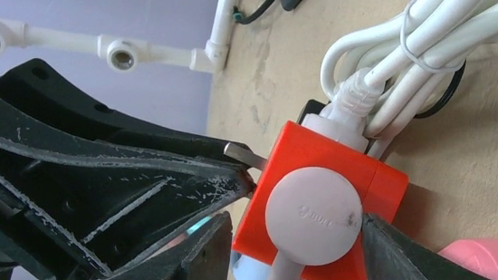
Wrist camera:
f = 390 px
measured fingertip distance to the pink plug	70 mm
